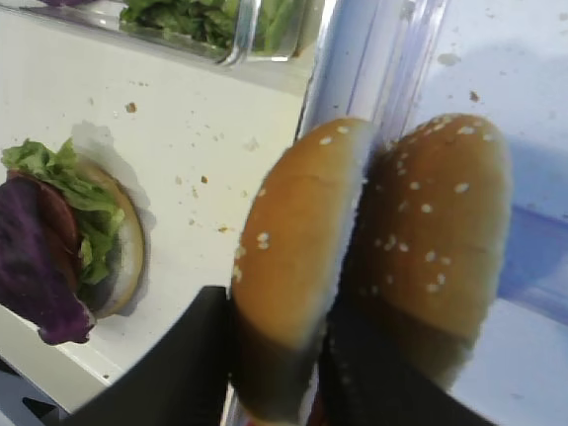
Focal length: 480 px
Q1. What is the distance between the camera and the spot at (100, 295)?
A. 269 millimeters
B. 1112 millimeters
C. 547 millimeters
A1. A

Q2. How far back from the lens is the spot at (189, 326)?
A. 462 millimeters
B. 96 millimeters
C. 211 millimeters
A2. B

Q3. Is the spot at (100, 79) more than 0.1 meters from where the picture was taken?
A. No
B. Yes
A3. B

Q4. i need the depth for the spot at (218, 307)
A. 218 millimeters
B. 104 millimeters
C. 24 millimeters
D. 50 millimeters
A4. B

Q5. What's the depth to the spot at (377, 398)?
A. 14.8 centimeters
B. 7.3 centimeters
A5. B

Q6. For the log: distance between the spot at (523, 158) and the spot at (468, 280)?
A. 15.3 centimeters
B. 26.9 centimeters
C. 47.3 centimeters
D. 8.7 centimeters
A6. D

